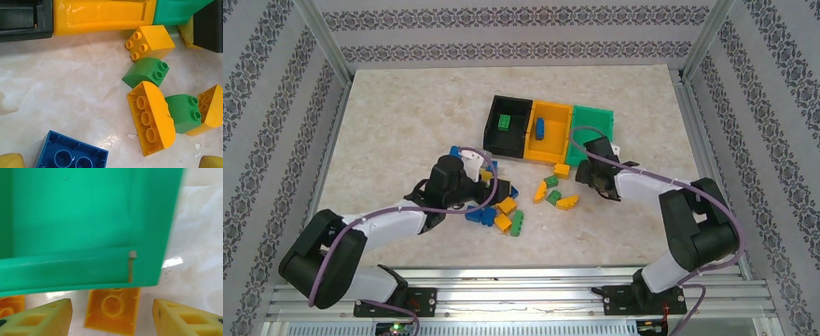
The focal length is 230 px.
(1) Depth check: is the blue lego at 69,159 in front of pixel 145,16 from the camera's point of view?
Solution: yes
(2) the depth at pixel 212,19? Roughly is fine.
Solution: 25 cm
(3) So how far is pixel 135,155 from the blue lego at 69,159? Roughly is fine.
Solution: 7 cm
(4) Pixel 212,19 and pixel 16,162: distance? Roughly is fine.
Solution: 24 cm
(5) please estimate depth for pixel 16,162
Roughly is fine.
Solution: 9 cm
